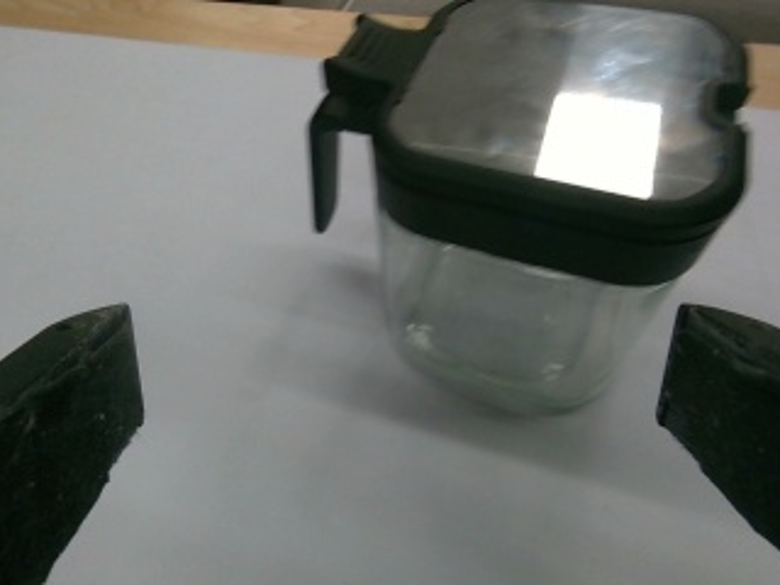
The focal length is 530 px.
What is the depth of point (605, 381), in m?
0.168
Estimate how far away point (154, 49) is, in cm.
31.6
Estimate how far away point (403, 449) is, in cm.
16.1
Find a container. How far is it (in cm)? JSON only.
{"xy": [544, 110], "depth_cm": 11.7}
